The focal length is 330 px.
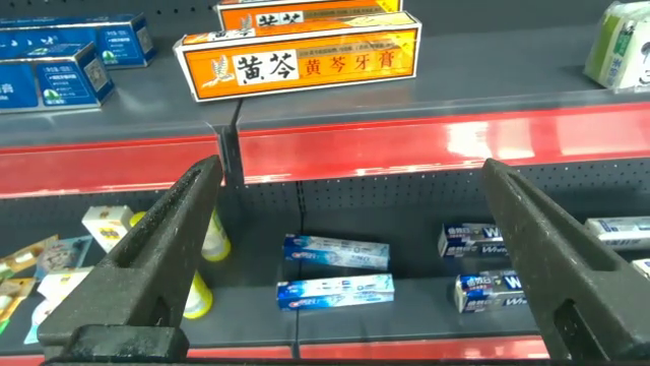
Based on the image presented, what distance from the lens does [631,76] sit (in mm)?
240

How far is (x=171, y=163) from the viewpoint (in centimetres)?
28.5

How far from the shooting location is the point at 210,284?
0.610 meters

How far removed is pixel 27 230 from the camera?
0.754 meters

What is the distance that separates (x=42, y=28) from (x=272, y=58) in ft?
0.988

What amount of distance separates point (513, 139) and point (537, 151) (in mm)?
23

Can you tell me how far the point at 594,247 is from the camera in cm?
8.3

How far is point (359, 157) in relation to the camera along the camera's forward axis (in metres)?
0.266

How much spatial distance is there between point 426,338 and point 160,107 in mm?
489

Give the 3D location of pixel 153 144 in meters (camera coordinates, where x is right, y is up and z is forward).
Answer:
(-0.143, 0.036, 0.278)

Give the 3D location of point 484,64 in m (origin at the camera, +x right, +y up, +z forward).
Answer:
(0.151, 0.115, 0.307)

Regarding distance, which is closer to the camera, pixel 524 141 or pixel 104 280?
pixel 104 280

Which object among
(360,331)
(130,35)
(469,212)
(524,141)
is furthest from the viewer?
(469,212)

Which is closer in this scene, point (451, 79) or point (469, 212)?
point (451, 79)

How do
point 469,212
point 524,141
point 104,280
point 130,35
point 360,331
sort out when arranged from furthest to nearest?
1. point 469,212
2. point 360,331
3. point 130,35
4. point 524,141
5. point 104,280

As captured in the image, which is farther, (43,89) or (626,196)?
(626,196)

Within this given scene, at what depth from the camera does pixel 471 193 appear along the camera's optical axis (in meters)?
0.717

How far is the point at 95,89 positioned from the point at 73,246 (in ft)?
1.706

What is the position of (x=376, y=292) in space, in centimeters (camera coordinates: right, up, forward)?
(8.8, -17.4, 55.0)

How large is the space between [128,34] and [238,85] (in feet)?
0.598

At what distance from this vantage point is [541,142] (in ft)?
0.834

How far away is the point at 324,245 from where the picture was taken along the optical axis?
0.618m

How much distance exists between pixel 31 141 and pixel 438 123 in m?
0.336
